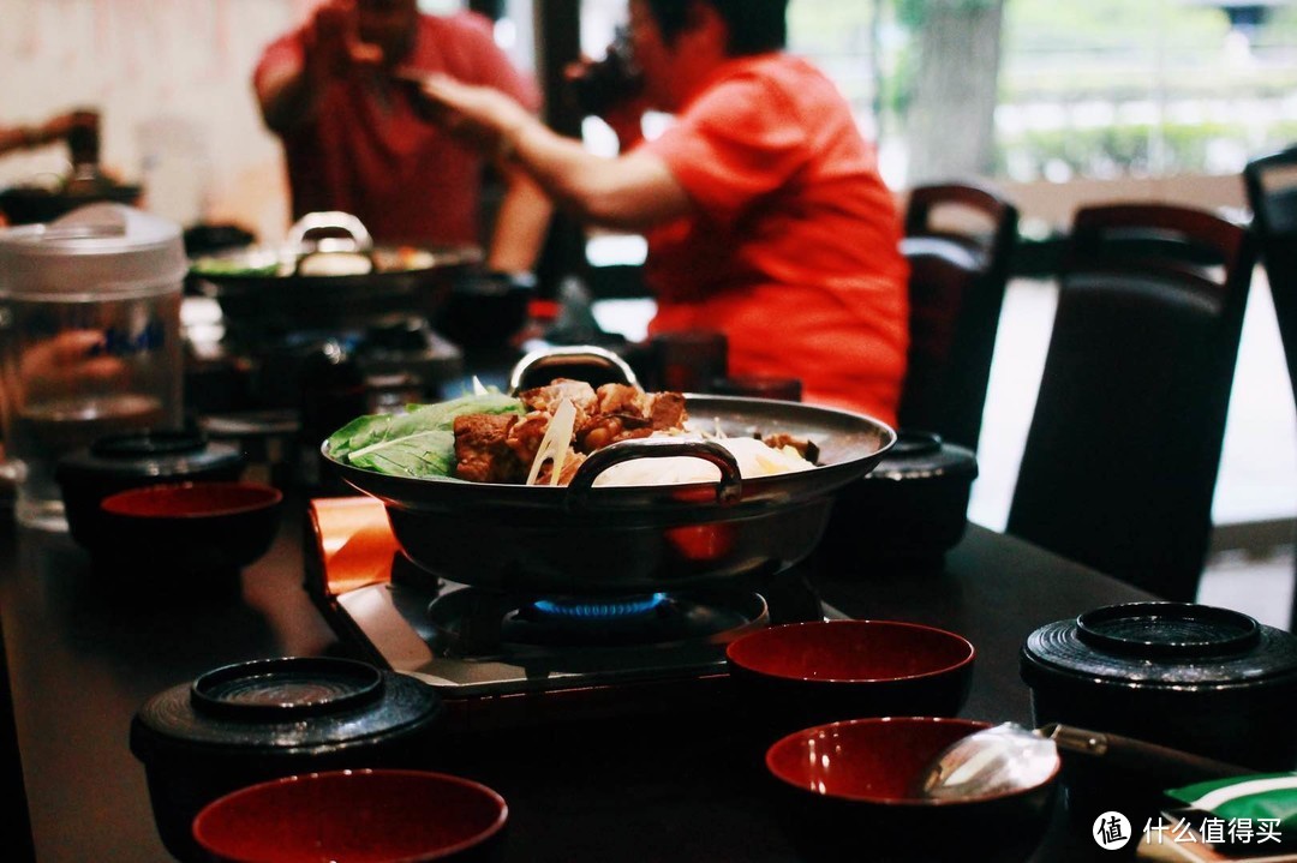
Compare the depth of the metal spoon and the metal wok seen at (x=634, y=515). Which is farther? The metal wok
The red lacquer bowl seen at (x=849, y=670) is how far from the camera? Approx. 118.3 centimetres
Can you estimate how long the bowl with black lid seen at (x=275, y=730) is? Approx. 14.0 centimetres
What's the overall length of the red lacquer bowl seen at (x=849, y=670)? Approx. 12.0 centimetres
